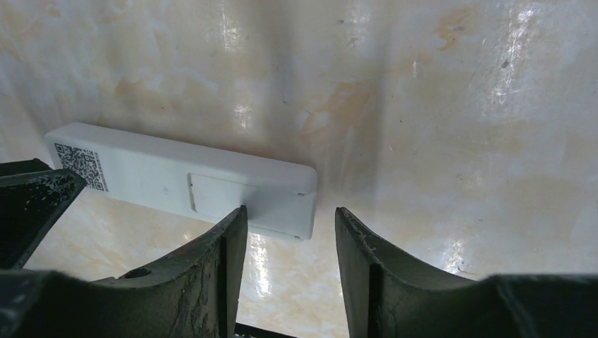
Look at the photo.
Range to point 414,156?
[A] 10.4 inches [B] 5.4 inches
[B]
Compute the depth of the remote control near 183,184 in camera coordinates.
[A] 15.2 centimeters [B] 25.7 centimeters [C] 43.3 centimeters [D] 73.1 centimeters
[A]
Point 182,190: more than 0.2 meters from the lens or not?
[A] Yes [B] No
[B]
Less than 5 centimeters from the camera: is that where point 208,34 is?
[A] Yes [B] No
[B]
